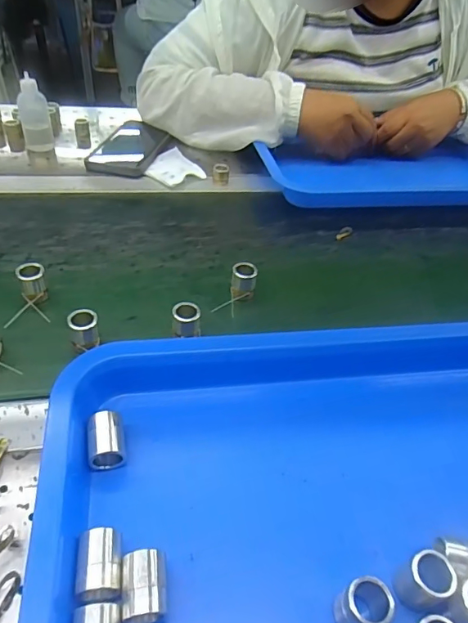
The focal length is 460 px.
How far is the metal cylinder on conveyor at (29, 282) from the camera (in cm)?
40.4
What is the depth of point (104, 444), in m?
0.288
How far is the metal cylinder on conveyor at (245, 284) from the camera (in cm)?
43.6
